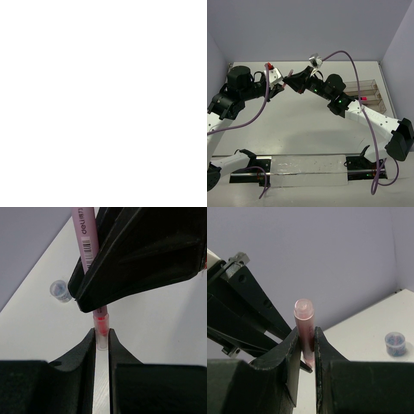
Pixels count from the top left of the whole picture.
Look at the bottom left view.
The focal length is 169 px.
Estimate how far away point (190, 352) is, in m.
0.45
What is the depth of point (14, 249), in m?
0.57
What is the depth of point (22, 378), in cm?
3.2
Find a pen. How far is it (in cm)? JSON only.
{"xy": [83, 237], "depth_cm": 8.8}
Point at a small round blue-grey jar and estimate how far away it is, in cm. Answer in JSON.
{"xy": [60, 290], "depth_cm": 53.7}
